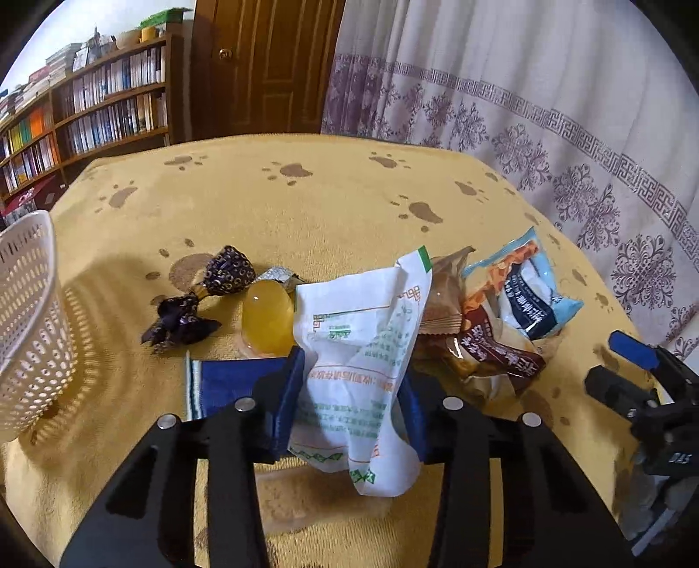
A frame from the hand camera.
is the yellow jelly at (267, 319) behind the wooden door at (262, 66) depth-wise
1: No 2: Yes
1: No
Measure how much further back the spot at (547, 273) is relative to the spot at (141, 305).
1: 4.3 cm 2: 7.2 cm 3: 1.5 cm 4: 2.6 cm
4: 2.6 cm
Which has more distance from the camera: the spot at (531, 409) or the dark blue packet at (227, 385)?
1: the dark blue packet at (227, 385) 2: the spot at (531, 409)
2: the spot at (531, 409)
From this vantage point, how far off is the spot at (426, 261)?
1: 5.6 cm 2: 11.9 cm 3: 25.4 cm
2: 11.9 cm
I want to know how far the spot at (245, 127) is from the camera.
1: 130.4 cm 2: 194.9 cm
1: 130.4 cm
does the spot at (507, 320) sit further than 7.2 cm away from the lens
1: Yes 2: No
1: Yes
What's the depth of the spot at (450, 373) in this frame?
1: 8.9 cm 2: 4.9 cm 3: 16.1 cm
3: 16.1 cm
